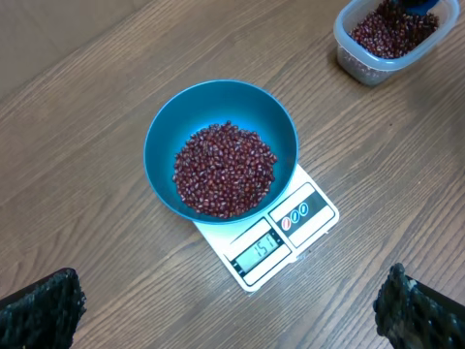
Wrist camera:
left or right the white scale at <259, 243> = right
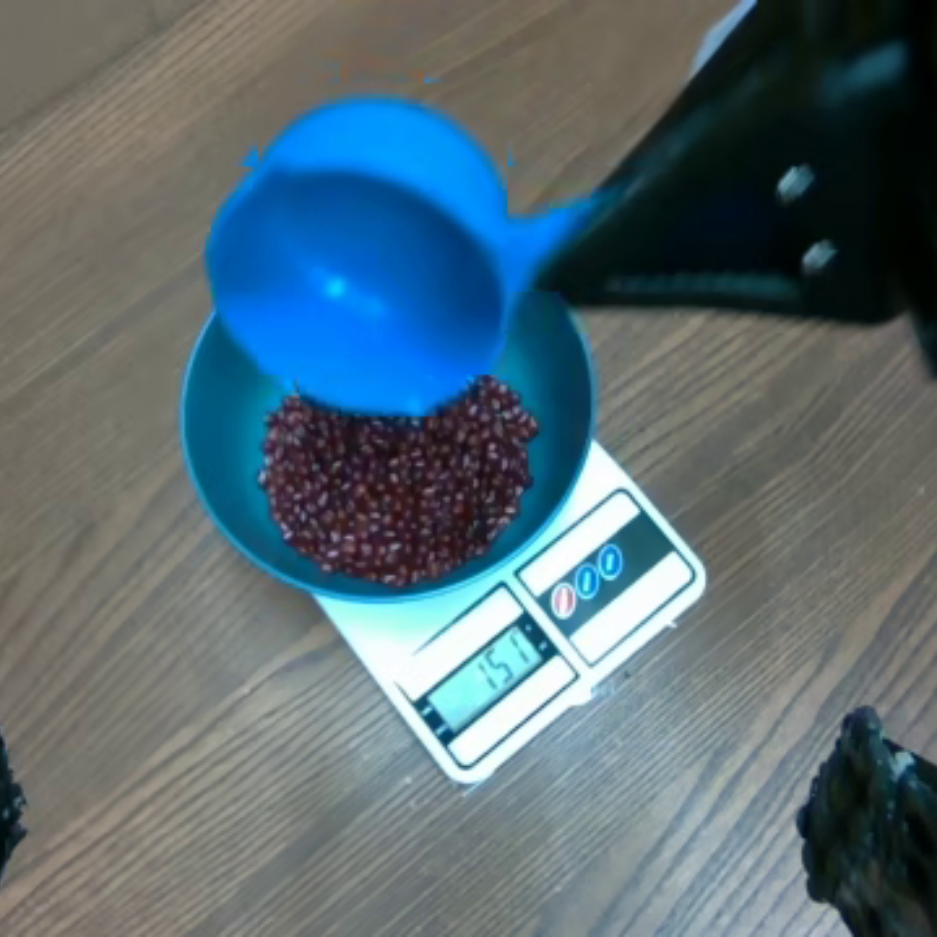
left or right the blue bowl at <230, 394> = left
